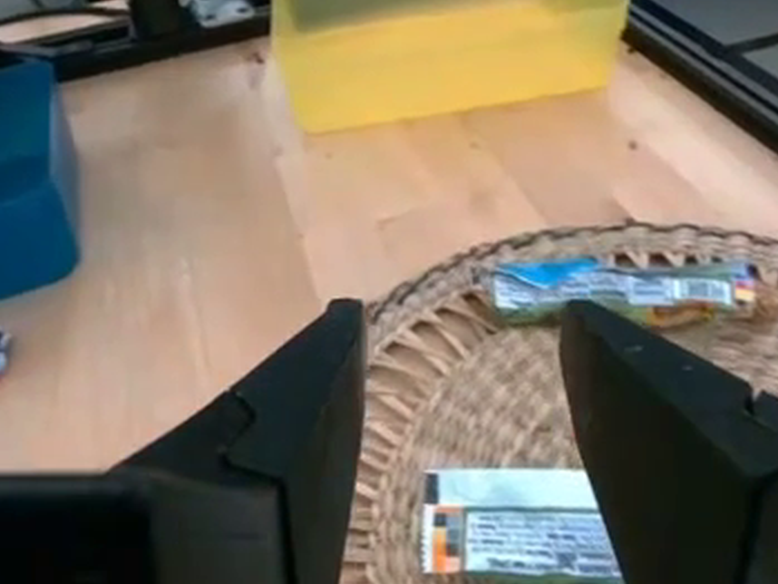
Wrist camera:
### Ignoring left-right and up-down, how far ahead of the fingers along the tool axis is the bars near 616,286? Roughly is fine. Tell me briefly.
Looks like 20cm.

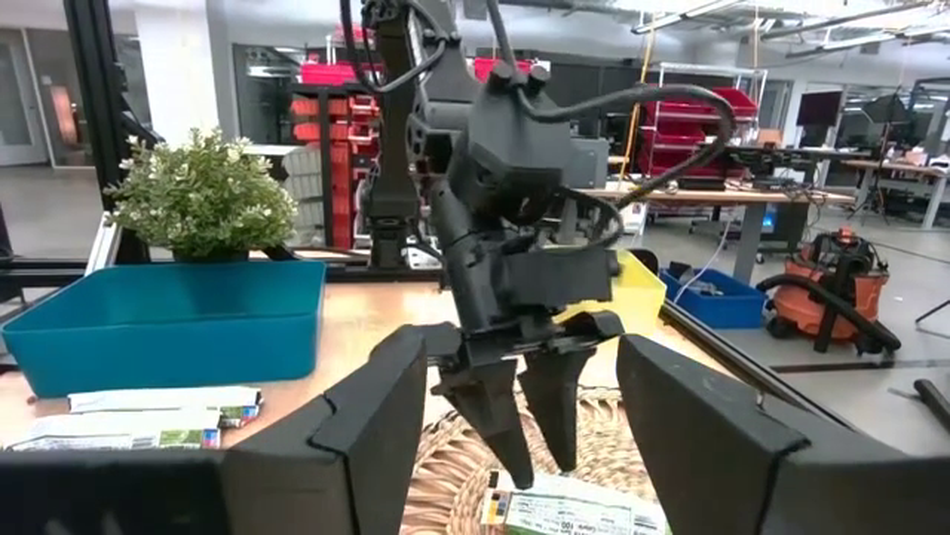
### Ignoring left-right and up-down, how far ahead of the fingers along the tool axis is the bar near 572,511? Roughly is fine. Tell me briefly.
Looks like 11cm.

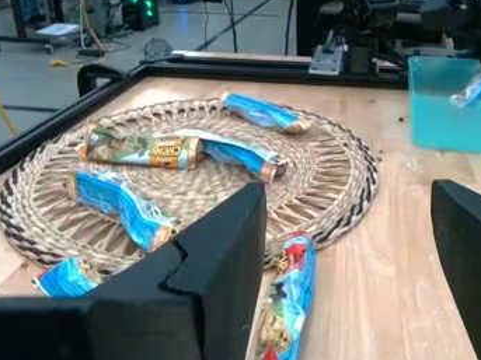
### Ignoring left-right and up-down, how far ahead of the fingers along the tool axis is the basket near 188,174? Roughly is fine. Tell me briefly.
Looks like 31cm.

